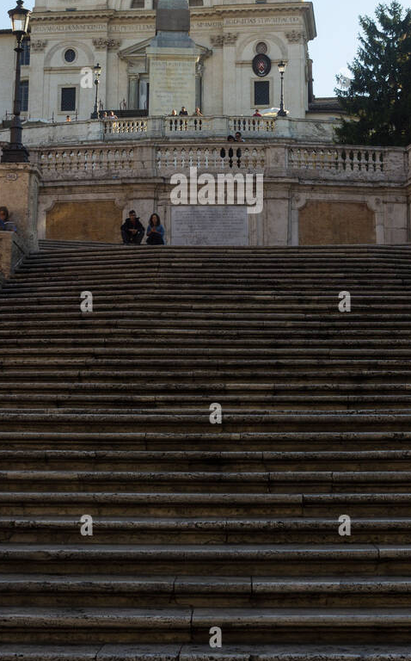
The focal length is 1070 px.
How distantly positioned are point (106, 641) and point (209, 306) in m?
6.65

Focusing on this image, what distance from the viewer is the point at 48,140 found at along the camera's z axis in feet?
140

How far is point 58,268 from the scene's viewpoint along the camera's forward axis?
16413mm

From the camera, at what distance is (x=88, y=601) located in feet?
25.1

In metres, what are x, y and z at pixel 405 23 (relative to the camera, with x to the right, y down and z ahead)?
(8.31, -12.70, 43.55)

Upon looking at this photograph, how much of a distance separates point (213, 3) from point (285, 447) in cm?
6101

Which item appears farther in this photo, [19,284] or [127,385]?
[19,284]

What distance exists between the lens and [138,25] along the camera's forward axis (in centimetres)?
6594

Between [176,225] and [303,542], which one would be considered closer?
[303,542]

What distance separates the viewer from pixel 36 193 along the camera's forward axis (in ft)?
63.2

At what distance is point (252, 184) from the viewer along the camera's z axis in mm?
23760

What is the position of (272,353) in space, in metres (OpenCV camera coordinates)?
(0.72, 0.24, 11.74)

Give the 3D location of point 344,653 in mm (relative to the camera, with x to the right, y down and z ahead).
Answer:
(873, 2018, 6951)

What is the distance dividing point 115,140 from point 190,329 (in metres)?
22.4

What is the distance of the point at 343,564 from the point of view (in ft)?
26.1

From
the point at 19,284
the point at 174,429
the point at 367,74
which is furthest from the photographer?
the point at 367,74

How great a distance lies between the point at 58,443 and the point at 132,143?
53.4 feet

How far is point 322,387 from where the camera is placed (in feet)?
35.4

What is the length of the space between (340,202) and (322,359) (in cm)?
1377

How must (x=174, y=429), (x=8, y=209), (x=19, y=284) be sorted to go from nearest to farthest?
(x=174, y=429), (x=19, y=284), (x=8, y=209)

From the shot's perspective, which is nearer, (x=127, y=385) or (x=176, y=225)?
(x=127, y=385)

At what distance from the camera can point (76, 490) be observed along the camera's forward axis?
9151 mm

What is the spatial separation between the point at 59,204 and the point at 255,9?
143 feet
